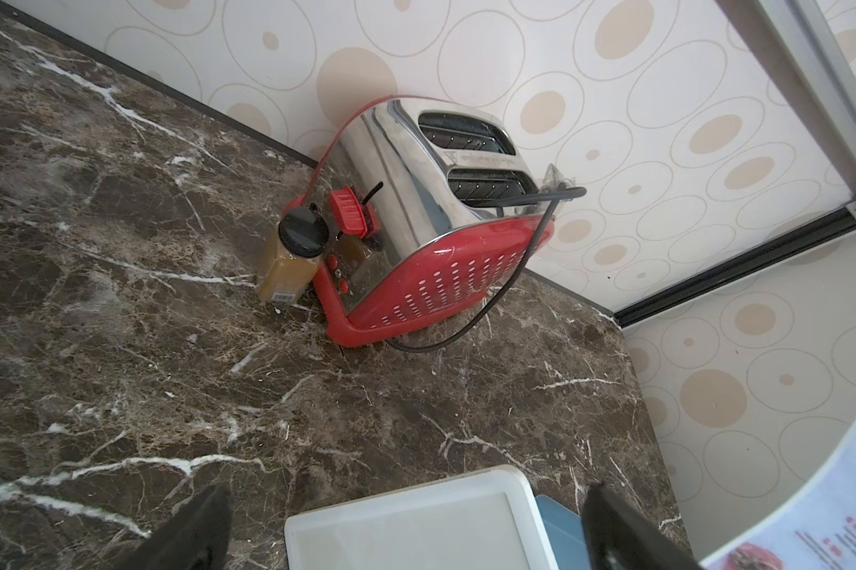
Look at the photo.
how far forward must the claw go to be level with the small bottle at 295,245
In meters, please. The small bottle at 295,245 is 0.232 meters ahead.
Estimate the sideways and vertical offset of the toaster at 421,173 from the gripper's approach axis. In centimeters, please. It's 1.4 centimeters right and 4.7 centimeters up.
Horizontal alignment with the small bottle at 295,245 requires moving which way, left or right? For the small bottle at 295,245, it's left.
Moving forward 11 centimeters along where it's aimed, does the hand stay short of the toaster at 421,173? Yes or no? yes
